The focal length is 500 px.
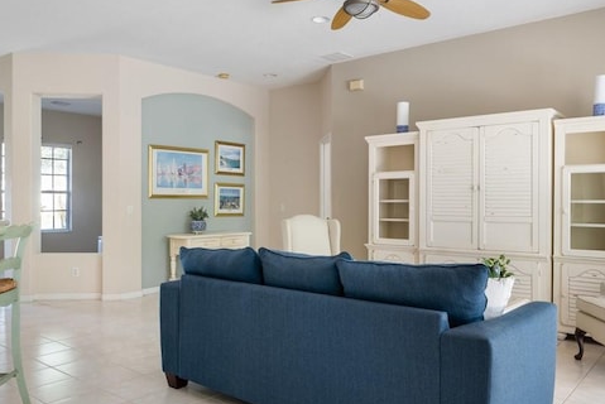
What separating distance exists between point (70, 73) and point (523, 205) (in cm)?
519

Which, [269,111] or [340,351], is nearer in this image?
[340,351]

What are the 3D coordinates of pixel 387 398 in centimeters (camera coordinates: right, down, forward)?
(37, 86, 214)

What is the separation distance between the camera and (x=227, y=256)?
292 cm

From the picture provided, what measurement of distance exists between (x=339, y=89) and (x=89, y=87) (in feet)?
9.76

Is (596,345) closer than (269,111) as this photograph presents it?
Yes

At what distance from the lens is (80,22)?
4.90m

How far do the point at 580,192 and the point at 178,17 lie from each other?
3.90 meters

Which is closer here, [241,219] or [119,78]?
[119,78]

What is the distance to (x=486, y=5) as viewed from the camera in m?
4.35

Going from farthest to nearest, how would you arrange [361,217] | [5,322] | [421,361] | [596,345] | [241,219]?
[241,219]
[361,217]
[5,322]
[596,345]
[421,361]

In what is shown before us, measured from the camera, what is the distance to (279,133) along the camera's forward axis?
7667mm

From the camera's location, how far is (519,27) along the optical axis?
190 inches

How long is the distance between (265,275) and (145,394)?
3.71 ft

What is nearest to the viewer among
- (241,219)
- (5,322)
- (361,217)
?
(5,322)

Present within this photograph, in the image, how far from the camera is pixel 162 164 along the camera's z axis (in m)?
6.55

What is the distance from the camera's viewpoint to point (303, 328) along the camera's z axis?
244 centimetres

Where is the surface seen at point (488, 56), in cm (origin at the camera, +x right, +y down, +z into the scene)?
(190, -149, 506)

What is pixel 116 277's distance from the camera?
6.10 metres

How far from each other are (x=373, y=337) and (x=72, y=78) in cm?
526

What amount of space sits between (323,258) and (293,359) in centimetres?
53

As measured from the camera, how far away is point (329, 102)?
21.3ft

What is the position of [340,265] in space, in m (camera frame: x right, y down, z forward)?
(0.19, 0.31, 2.41)
